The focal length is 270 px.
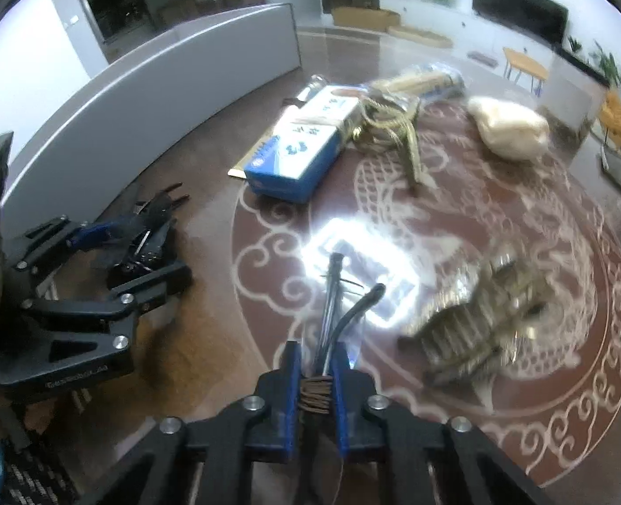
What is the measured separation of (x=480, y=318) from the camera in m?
0.091

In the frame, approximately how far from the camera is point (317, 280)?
0.503 feet

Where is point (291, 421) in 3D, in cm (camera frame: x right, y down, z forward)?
(-0.6, 5.1, 7.0)

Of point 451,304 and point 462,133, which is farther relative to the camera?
point 462,133

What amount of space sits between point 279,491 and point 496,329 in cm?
12.8

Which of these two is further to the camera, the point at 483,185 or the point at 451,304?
the point at 483,185

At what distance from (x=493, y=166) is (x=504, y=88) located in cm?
24.5

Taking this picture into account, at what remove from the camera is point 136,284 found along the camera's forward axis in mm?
130

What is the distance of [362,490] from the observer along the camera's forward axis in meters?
0.092

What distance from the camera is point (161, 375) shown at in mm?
133

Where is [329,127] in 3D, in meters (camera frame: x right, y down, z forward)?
(0.014, -0.091, 0.183)

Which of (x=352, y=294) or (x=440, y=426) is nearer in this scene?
(x=440, y=426)

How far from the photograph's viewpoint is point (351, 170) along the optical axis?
196mm

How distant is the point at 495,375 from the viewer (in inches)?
4.39

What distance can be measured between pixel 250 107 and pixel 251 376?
26.9cm

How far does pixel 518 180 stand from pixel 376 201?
0.140 metres

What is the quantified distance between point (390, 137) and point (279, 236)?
0.119m

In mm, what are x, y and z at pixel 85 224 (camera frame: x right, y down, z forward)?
(-167, -27, 151)

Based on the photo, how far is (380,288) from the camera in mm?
145

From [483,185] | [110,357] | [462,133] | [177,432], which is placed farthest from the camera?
[462,133]

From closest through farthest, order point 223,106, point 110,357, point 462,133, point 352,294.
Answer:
point 110,357, point 352,294, point 462,133, point 223,106

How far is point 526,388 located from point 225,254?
0.671ft

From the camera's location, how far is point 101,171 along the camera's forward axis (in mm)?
197
